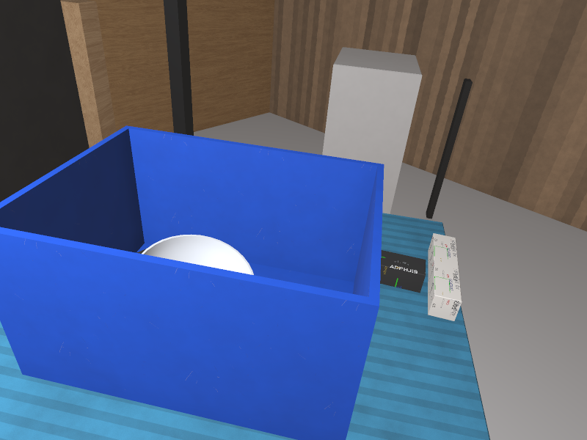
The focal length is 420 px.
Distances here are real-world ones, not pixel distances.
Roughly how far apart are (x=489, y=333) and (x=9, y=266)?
1.962 metres

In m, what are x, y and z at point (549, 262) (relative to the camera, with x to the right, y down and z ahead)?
(1.486, 0.245, 2.434)

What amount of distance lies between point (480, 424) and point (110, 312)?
0.449 m

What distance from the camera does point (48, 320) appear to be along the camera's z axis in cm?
45.1

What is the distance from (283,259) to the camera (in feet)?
2.352

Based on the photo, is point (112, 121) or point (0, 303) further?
point (112, 121)

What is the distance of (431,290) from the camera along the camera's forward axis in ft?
2.234

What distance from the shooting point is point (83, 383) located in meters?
0.503

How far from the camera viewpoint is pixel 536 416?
157.1cm

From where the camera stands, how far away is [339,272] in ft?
2.321

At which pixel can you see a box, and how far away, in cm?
(443, 278), 67.6 cm

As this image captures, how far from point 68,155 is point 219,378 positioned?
71.0 cm

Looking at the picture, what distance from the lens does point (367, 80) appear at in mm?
2007

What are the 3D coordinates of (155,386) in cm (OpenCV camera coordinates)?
(-15.6, 19.0, 47.6)

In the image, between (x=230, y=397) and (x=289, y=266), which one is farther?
(x=289, y=266)

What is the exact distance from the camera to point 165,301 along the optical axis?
1.313 ft

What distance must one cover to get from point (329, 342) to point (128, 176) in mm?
448

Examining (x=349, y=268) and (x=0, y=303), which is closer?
(x=0, y=303)
